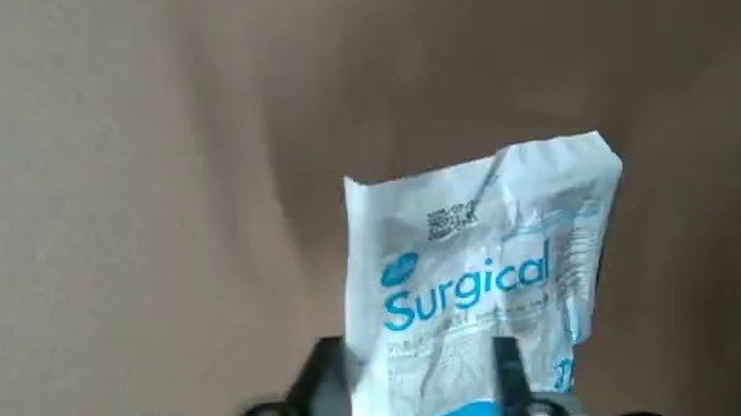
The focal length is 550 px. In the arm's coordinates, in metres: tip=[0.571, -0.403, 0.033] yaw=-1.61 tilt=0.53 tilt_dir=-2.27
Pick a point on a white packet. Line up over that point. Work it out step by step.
White packet: at (480, 294)
Spot straight below the gripper: (421, 359)
Offset right in the image ≈ 0.012 m
Offset up in the image ≈ 0.026 m
Image right, in the arm's axes = (cos(yaw), sin(yaw)) = (cos(-1.61), sin(-1.61)) = (-0.039, -0.999)
Image up, in the arm's axes = (-sin(yaw), cos(yaw)) = (0.999, -0.039)
Move = offset right × image right + offset up × image up = 0.012 × (-0.039, -0.999) + 0.026 × (0.999, -0.039) = (0.026, -0.013) m
New position = tip + move = (0.571, -0.403) + (0.026, -0.013) = (0.597, -0.416) m
Length of the move = √(0.026² + (-0.013)²) = 0.029 m
Lined up before moving (within 0.02 m)? 0.029 ≥ 0.02, so no
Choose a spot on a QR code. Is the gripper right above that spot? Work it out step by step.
QR code: at (452, 221)
Spot straight below the gripper: (421, 359)
Offset right in the image ≈ 0.005 m
Offset up in the image ≈ 0.049 m
Image right, in the arm's axes = (cos(yaw), sin(yaw)) = (cos(-1.61), sin(-1.61)) = (-0.039, -0.999)
Image up, in the arm's axes = (-sin(yaw), cos(yaw)) = (0.999, -0.039)
Move = offset right × image right + offset up × image up = 0.005 × (-0.039, -0.999) + 0.049 × (0.999, -0.039) = (0.049, -0.007) m
New position = tip + move = (0.571, -0.403) + (0.049, -0.007) = (0.620, -0.410) m
Length of the move = √(0.049² + (-0.007)²) = 0.049 m
Lined up (within 0.02 m)? 0.049 ≥ 0.02, so no
